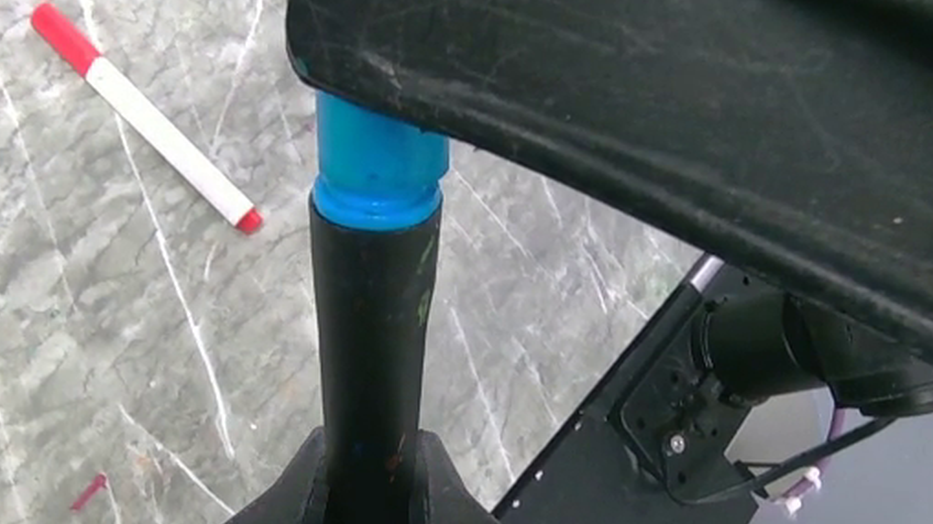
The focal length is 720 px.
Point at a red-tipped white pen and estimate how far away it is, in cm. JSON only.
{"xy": [54, 26], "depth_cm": 29.2}
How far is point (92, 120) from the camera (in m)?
0.300
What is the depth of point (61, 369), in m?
0.275
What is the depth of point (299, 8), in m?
0.069
